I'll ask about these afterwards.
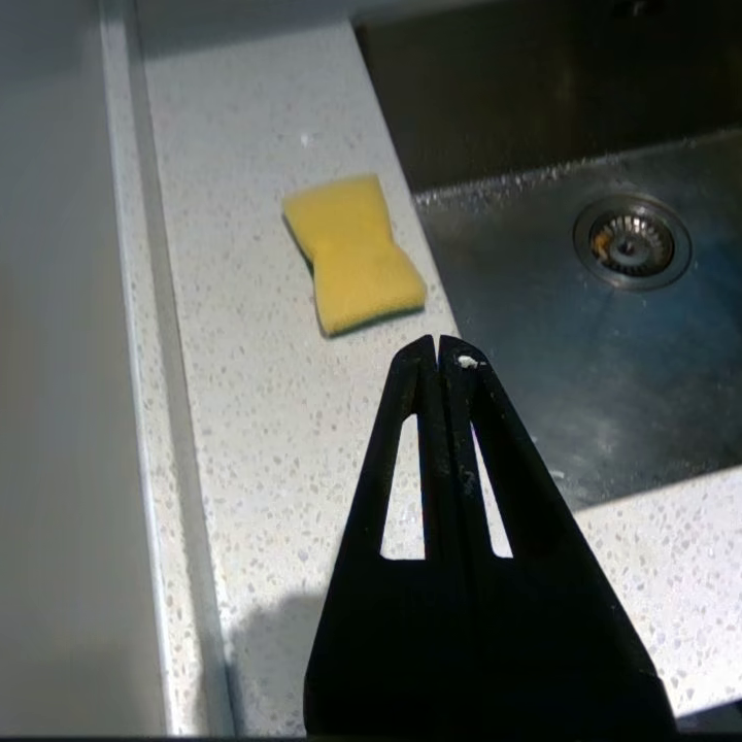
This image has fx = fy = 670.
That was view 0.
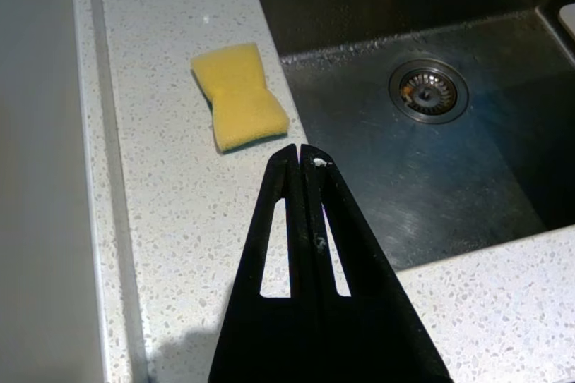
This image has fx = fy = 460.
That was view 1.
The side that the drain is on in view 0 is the right.
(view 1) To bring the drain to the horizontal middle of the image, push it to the left.
